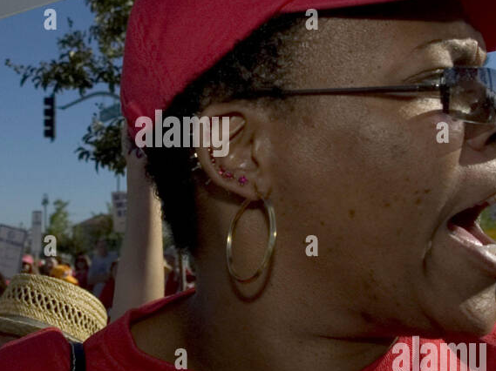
**Question:** Tell me the distance from the viewpoint to the gold hoop earring.
Options: 37.8 cm | 19.1 cm | 148.7 cm | 75.0 cm
**Answer:** 75.0 cm

**Question:** Depth reading at the point at (431,273)?
Options: 71.3 cm | 121.7 cm | 207.6 cm
**Answer:** 71.3 cm

**Question:** What is the distance between the camera and the sunglasses located at (451,89)?
Options: 72.4 cm | 27.3 cm | 44.5 cm
**Answer:** 72.4 cm

**Question:** From where this photo was taken, how far away is the point at (417,205)?
Options: 37.5 cm | 133.7 cm | 70.8 cm
**Answer:** 70.8 cm

